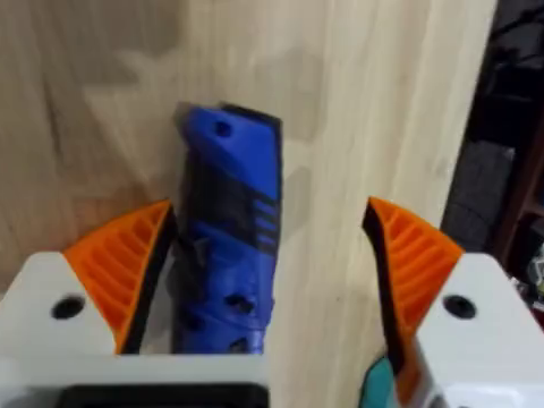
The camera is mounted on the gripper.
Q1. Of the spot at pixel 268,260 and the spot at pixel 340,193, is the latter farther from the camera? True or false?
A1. true

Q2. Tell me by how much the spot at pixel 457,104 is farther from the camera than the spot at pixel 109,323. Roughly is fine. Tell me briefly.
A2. I'd say 20 centimeters.

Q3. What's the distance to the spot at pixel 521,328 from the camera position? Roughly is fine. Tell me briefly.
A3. Somewhere near 13 centimeters.

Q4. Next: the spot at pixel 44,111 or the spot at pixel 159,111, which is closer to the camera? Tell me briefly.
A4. It looks like the spot at pixel 44,111 is nearer.

